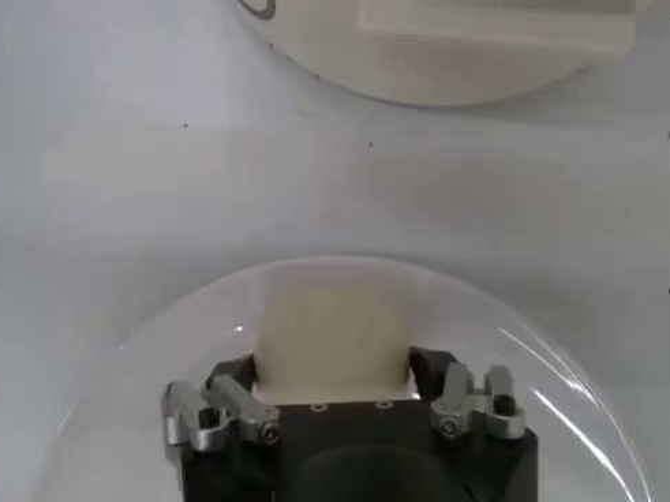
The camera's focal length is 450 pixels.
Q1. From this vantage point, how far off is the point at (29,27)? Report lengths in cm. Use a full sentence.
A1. The z-distance from the camera to the point at (29,27) is 27.0cm.

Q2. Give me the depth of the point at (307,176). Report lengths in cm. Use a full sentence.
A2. Along the camera's viewing axis, the point at (307,176) is 26.7cm out.

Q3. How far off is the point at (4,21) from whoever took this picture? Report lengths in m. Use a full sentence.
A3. The estimated depth of the point at (4,21) from the camera is 0.270m.

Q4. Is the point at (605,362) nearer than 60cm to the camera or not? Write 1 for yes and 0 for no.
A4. 1

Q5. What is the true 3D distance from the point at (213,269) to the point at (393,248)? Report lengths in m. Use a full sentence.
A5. The point at (213,269) and the point at (393,248) are 0.105m apart.

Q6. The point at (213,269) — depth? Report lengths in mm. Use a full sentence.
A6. Along the camera's viewing axis, the point at (213,269) is 255mm out.

